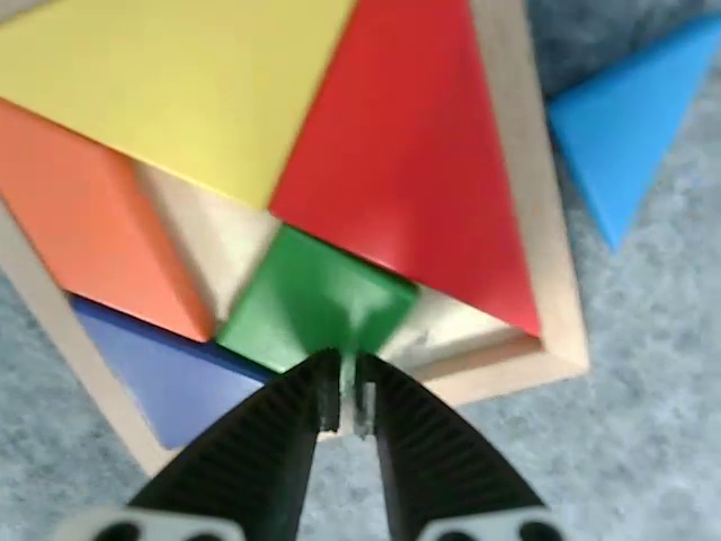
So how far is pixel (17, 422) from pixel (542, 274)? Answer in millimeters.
It comes to 149 millimeters.
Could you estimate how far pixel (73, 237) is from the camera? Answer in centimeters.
11.0 centimeters.
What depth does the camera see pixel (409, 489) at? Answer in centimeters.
The depth is 8.6 centimeters.
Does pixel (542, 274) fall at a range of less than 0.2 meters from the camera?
yes
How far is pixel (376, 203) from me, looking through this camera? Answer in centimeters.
It's 10.3 centimeters away.
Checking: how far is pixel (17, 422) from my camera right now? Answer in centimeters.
About 14.5 centimeters.
